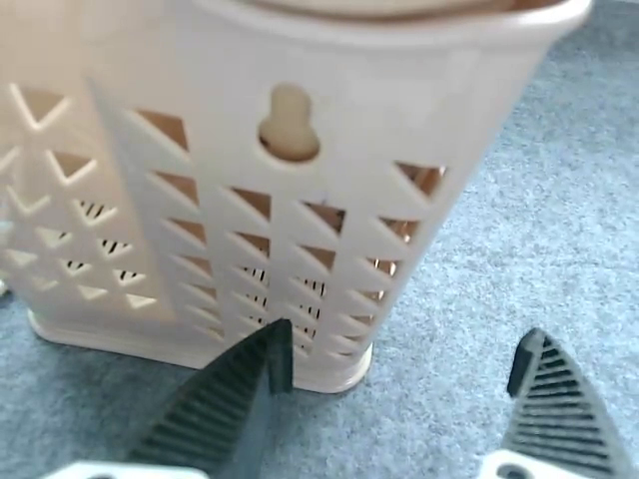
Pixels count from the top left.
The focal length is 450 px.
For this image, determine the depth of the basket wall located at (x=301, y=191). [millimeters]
89 mm

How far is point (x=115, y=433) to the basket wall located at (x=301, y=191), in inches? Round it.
5 in

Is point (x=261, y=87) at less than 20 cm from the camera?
yes

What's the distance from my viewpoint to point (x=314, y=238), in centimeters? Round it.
10 cm

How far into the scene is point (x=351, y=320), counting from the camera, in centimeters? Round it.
14 cm

